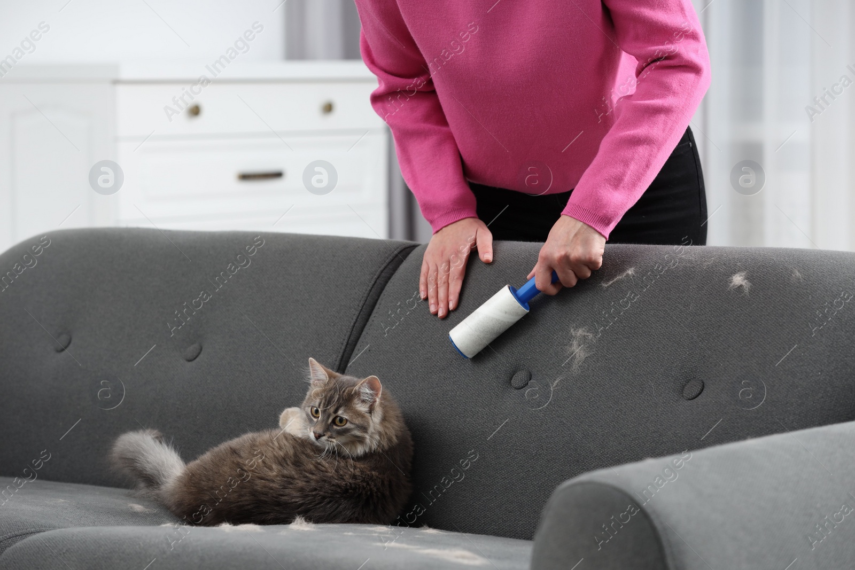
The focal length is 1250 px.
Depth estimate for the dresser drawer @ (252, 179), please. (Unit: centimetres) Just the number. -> 355.2
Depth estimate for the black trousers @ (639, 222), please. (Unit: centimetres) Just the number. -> 199.6
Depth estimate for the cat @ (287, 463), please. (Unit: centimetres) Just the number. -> 177.9
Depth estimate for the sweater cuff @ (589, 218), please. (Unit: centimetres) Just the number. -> 179.1
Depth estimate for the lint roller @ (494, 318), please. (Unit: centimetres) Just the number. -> 184.0
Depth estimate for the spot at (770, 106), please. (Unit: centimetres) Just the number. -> 295.7
